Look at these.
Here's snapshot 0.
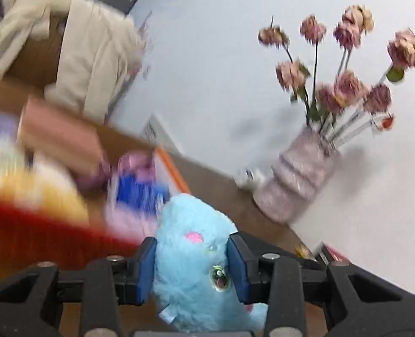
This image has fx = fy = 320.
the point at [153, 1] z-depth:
2.299 m
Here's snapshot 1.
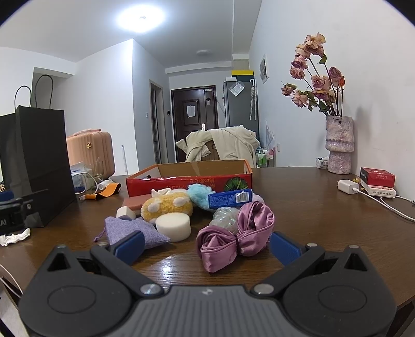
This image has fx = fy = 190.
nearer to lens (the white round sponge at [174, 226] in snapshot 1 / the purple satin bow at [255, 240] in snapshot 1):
the purple satin bow
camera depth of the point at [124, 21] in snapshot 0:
1.015 m
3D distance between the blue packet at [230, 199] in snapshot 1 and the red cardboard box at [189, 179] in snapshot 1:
0.168 m
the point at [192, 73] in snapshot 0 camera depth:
1.487 m
